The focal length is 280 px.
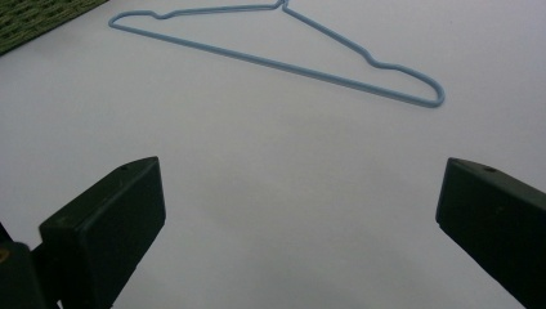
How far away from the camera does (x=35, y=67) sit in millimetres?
317

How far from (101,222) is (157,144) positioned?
0.629ft

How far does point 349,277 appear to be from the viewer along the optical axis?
0.171 meters

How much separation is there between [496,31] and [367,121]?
0.607 ft

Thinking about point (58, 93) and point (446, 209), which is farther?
point (58, 93)

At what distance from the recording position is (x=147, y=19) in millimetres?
357

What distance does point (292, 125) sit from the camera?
242 millimetres

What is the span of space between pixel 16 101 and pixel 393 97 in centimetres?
37.5

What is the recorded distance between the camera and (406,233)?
182mm

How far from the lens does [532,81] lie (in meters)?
0.244

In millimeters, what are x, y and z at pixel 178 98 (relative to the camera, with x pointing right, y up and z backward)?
(-91, 54, -272)

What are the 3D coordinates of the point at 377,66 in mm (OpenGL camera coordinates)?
(103, 86, -273)

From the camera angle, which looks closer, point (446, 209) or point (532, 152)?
point (446, 209)

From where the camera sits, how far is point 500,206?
7.2 cm

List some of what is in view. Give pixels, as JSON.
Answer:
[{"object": "hanger", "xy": [283, 54]}]

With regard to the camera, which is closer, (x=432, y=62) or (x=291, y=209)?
(x=291, y=209)

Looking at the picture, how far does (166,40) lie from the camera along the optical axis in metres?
0.326

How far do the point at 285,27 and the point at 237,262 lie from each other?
0.261m
